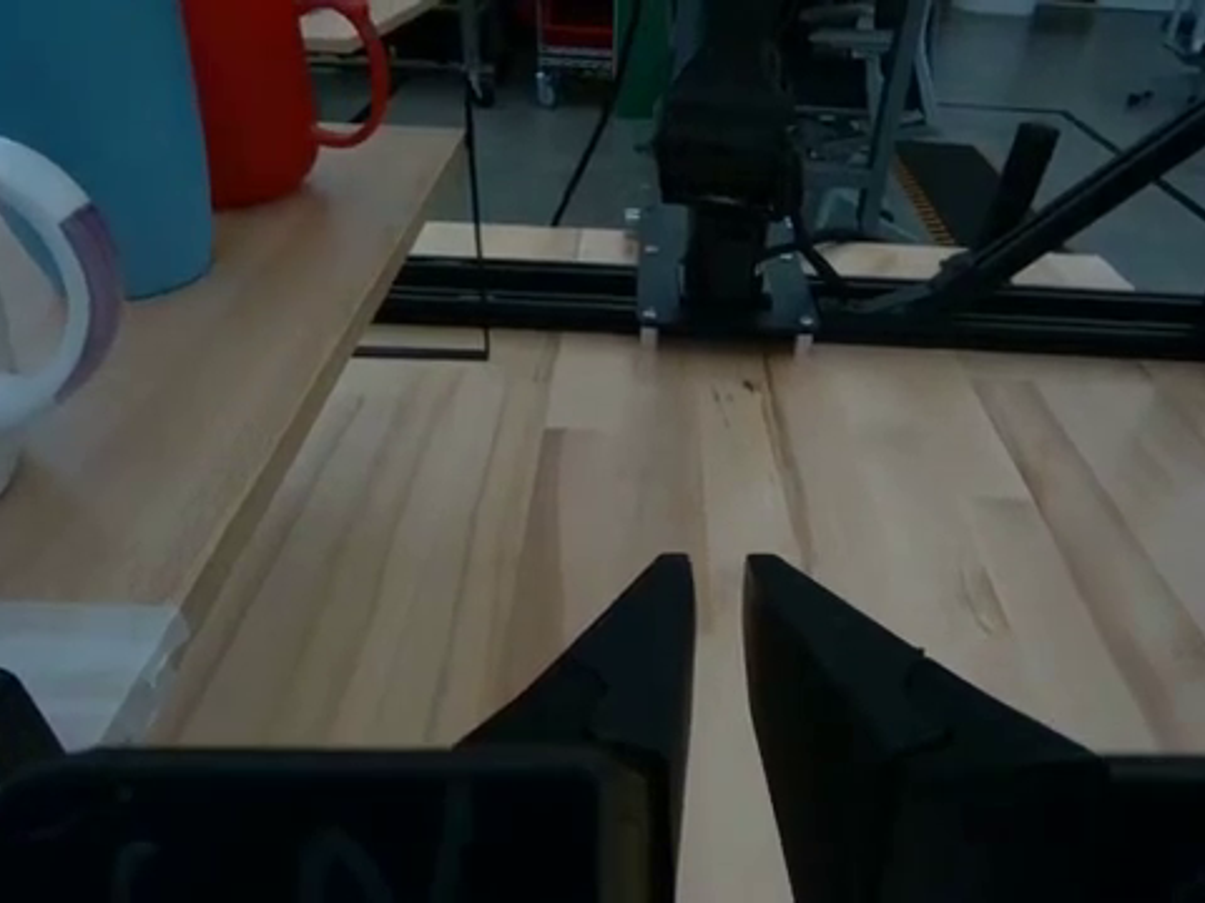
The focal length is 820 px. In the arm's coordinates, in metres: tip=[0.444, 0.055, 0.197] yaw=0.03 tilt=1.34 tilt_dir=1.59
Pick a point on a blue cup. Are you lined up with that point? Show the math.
Blue cup: pixel (58, 73)
Spot straight below the gripper: below the image
Error right in the image: about -0.184 m
Error up in the image: about 0.174 m
Image right, in the arm's axes = (cos(yaw), sin(yaw)) = (cos(0.03), sin(0.03)) = (1.000, 0.030)
Image up, in the arm's axes = (-sin(yaw), cos(yaw)) = (-0.030, 1.000)
Move = error right * image right + error up * image up = -0.184 * (1.000, 0.030) + 0.174 * (-0.030, 1.000) = (-0.189, 0.168) m
Target = tip + move = (0.444, 0.055) + (-0.189, 0.168) = (0.255, 0.223) m
Distance to move = sqrt((-0.189)^2 + 0.168^2) = 0.253 m
Lined up (within 0.02 m)? 0.253 >= 0.02, so no
